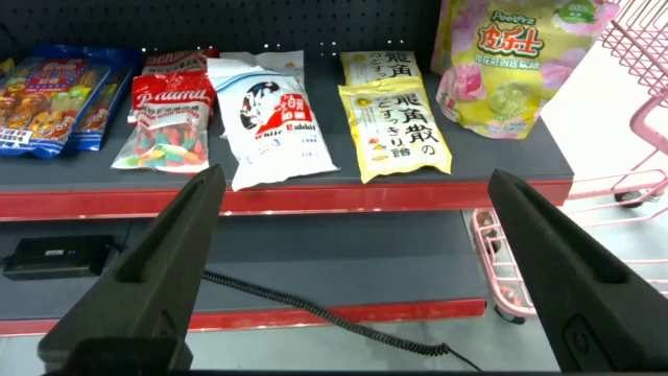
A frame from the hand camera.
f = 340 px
How far apart, point to point, are the flat black box located at [57, 256] and the point at [626, 193]? 140.8 centimetres
Is the point at [612, 321] at less than 3 centimetres from the camera? Yes or no? no
Pick the nearer of the flat black box located at [57, 256] and the point at [208, 38]. the point at [208, 38]
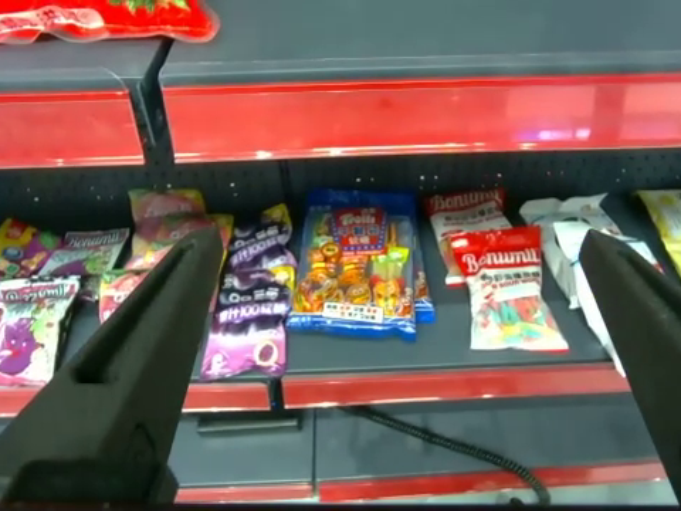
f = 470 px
How far apart, point to point, are the point at [612, 98] and the candy packets located at [349, 268]? 38.9 centimetres
Is the candy packets located at [349, 268] at less than 40 centimetres from the camera? Yes or no? no
Pick the nearer of the point at [668, 161] and the point at [311, 318]. the point at [311, 318]
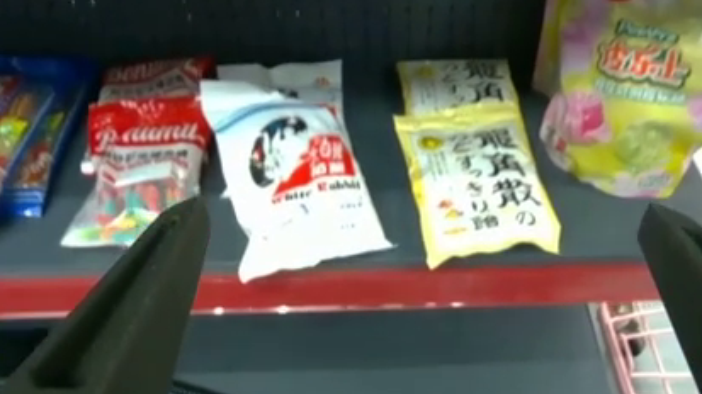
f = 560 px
How far apart, point to point, are the point at [225, 0] and the candy bags located at [473, 175]? 31.3 centimetres
Is the point at [371, 393] at less than 200 centimetres from the camera? Yes or no? yes
Pick the nearer of the point at [225, 0] and the point at [568, 53]. the point at [568, 53]
